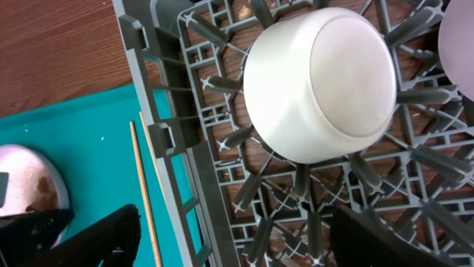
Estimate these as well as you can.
Does the white bowl fit in 0.3 metres of space side to side?
yes
